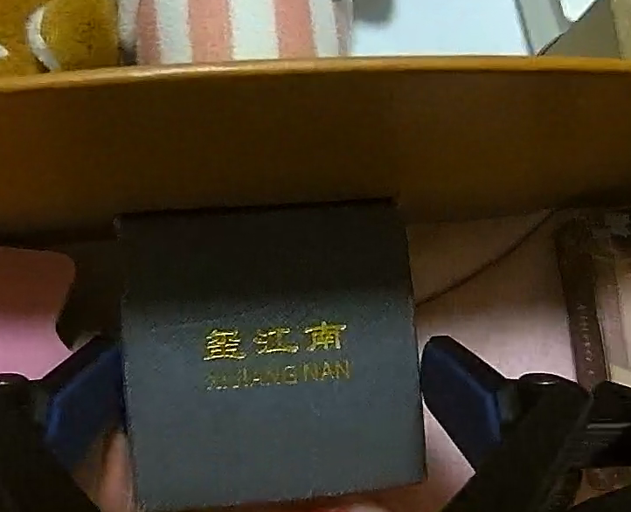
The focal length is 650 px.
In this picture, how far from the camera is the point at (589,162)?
152 mm
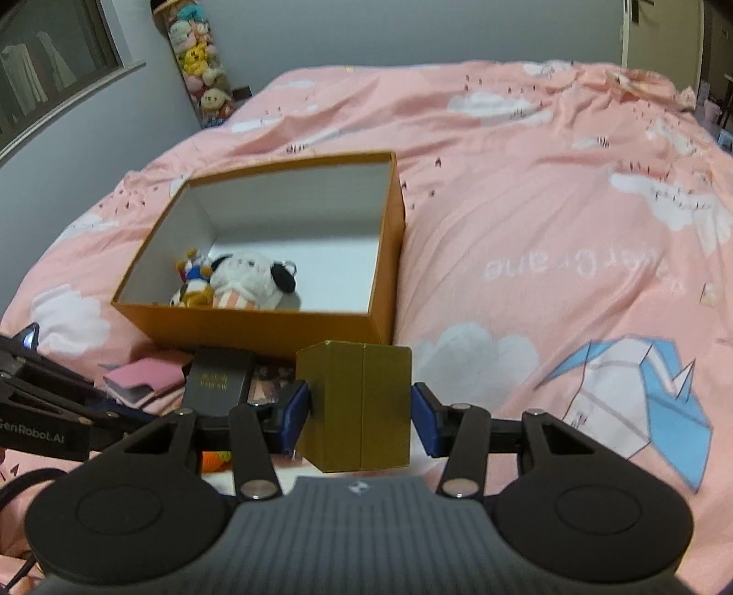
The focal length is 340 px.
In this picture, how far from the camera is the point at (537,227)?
237 mm
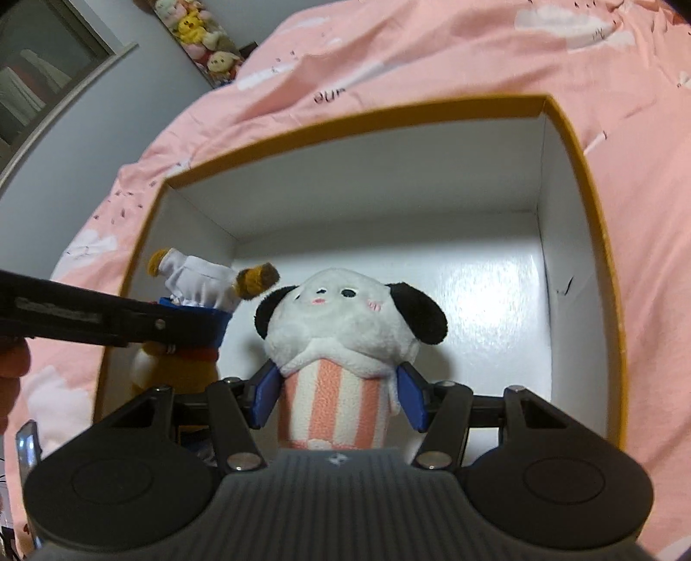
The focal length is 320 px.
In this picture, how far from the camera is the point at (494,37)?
284 mm
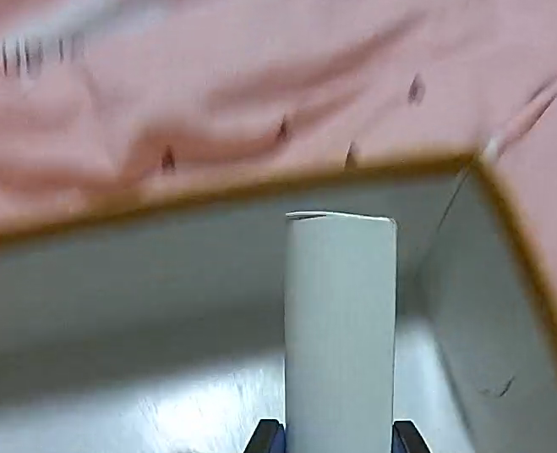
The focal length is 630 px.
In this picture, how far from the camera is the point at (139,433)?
284 mm
